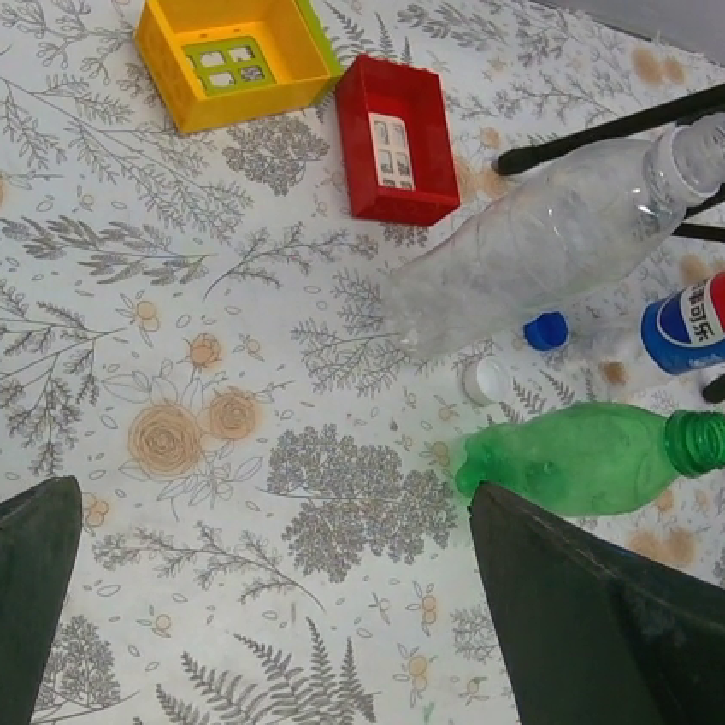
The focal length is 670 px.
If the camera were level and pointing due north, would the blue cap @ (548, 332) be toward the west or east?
East
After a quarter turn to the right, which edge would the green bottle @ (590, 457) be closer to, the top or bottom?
Bottom
